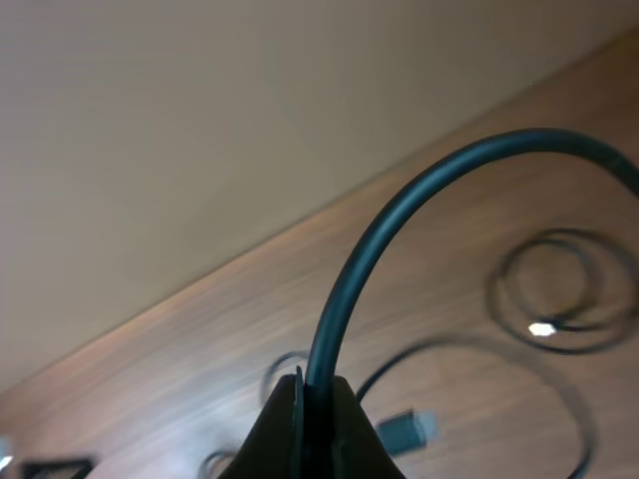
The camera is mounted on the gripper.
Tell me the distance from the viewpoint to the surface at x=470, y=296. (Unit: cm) 56.0 cm.
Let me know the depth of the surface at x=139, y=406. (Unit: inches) 29.2 in.
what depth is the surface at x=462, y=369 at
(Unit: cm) 52.7 cm.
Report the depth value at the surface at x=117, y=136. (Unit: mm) 531 mm.
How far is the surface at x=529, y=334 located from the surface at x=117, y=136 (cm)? 55.3 cm.
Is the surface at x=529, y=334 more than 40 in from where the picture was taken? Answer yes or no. No.
